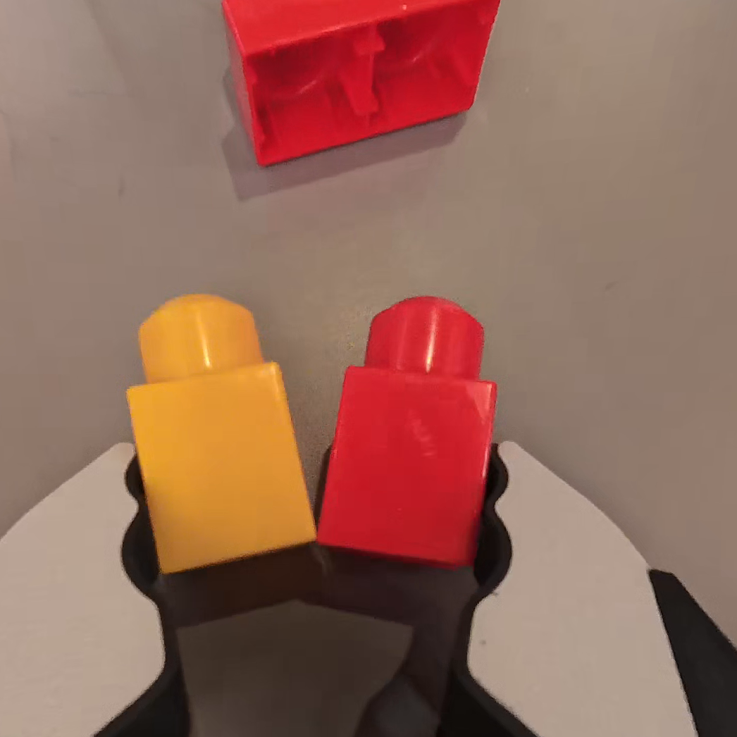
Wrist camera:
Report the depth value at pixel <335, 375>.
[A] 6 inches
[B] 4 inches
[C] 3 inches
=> [A] 6 inches
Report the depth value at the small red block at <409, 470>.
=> 4 inches
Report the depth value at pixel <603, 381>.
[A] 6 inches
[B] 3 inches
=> [A] 6 inches
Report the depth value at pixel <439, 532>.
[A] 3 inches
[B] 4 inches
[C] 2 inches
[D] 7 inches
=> [B] 4 inches
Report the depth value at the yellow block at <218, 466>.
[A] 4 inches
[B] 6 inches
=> [A] 4 inches
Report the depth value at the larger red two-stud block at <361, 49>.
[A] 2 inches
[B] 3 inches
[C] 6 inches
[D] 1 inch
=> [C] 6 inches
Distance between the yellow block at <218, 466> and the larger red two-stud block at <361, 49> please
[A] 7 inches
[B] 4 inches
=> [B] 4 inches
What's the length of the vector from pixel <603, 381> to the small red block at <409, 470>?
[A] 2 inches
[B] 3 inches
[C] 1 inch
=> [B] 3 inches
